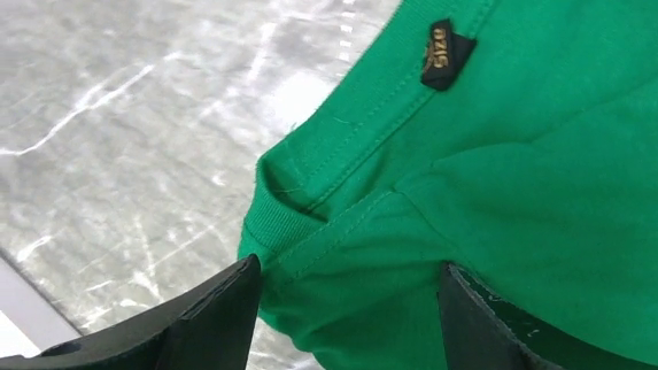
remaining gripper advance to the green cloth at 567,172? ~14 mm.
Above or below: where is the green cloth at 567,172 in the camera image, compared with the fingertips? Above.
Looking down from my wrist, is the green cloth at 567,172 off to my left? No.
